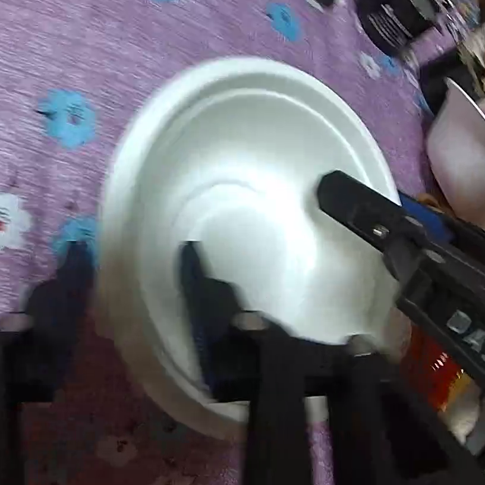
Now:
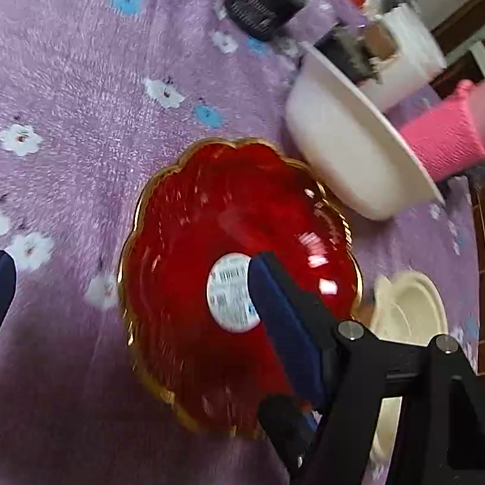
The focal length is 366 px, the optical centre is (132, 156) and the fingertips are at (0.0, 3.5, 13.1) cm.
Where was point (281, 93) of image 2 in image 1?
[418, 121]
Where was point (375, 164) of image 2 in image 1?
out of view
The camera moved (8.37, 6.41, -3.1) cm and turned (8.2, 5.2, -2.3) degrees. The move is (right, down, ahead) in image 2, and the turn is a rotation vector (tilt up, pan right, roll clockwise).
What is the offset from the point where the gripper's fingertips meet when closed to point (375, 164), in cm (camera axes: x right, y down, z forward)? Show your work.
In image 1: out of view, so can't triangulate
Depth by eye ≈ 17.2 cm
Right of the camera ≈ 13.6 cm
Down from the camera ≈ 0.5 cm
From the fingertips = (right, down, depth) - fingertips = (13.6, 0.5, 17.2) - (0.0, 3.5, 13.1) = (13.6, -3.0, 4.1) cm
If I closed now, would that point be between the fingertips? no
